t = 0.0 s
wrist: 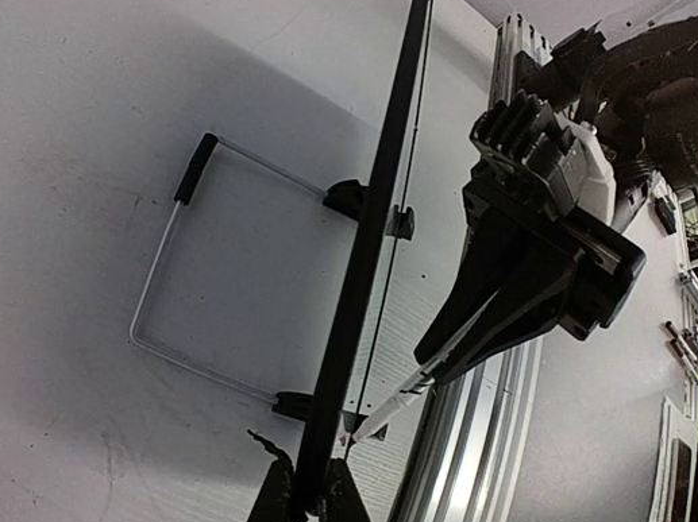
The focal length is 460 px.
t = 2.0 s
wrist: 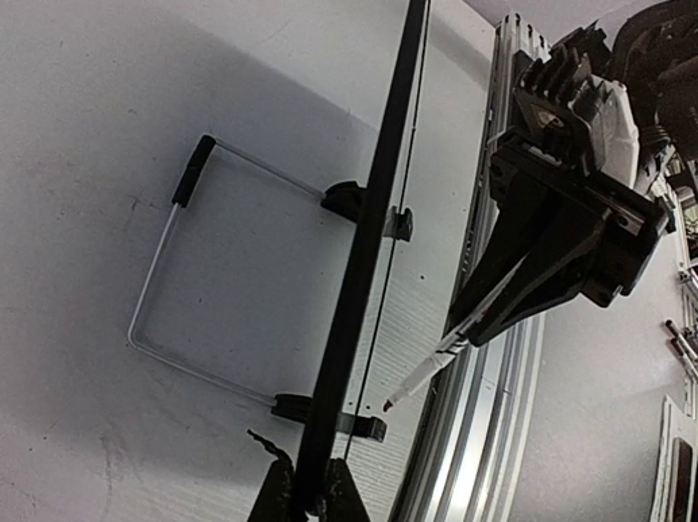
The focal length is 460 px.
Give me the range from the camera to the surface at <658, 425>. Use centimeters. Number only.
52.2
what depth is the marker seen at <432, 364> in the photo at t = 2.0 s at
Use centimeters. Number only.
20.6
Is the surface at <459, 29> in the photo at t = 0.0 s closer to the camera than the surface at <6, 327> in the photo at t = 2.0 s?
No.
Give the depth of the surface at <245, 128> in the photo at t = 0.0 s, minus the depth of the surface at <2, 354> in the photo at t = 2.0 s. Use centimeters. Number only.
13.0
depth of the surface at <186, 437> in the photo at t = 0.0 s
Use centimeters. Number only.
24.0
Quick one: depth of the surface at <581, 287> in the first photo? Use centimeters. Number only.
21.4
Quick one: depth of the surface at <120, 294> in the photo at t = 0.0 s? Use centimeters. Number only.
24.5
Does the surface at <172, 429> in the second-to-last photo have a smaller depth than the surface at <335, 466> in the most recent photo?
No.
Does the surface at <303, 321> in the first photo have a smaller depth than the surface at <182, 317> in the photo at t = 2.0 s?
No.
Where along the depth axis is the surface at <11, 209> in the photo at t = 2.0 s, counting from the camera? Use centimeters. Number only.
22.2
